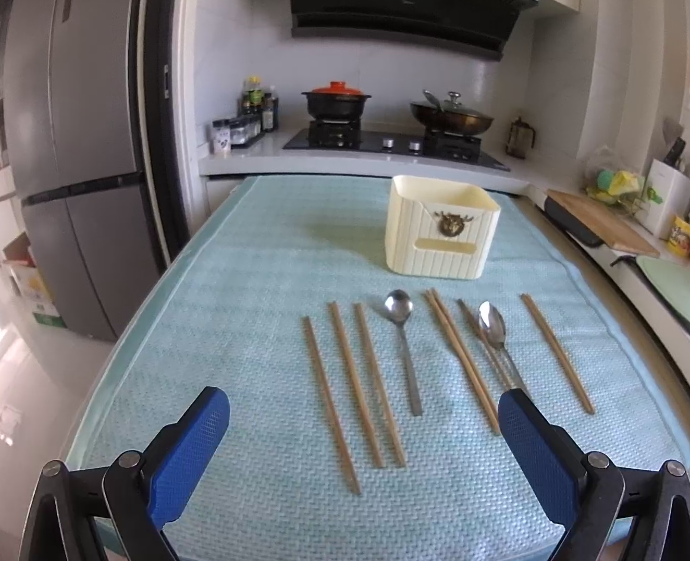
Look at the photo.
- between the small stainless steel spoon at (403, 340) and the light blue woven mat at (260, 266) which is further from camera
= light blue woven mat
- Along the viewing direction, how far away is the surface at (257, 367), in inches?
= 13.3
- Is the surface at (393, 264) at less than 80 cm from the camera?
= Yes.
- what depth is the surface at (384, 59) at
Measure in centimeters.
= 114.0
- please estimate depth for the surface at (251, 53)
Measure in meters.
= 1.113
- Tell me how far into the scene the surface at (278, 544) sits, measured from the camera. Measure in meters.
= 0.182
